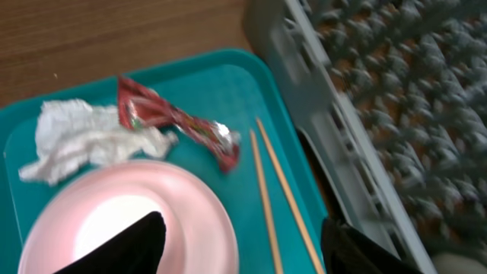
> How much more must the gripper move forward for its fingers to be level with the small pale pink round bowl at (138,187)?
12.3 centimeters from the fingertips.
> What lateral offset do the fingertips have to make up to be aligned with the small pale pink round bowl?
Something like 10.3 centimeters left.
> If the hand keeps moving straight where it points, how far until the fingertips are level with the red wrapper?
15.8 centimeters forward.
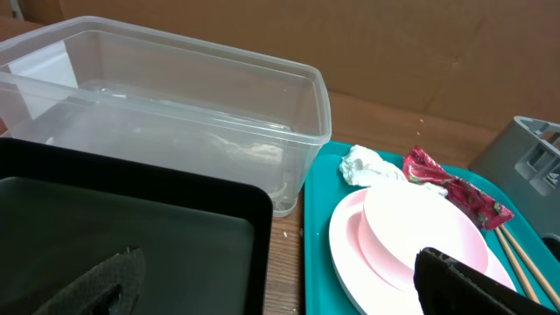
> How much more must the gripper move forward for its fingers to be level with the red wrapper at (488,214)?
19.3 centimeters from the fingertips.
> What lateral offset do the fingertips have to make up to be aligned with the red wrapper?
Something like 24.1 centimeters right.
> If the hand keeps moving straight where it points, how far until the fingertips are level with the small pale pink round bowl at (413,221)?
18.2 centimeters forward.
